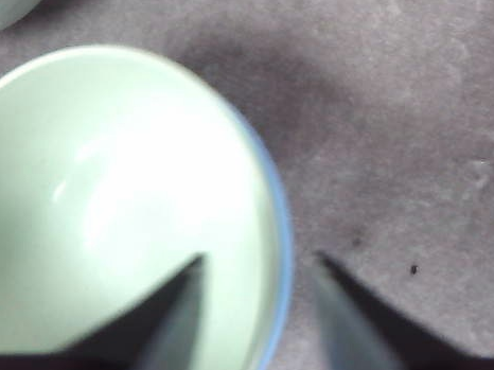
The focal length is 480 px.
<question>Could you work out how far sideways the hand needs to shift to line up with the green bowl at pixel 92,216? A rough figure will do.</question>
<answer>Left 3 inches</answer>
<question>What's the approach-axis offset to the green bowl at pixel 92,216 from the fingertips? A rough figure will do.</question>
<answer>3 inches</answer>
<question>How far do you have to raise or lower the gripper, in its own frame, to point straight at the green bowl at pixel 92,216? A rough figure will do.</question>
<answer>Down 1 inch</answer>
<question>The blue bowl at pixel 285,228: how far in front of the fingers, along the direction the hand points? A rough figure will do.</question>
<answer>1 inch</answer>
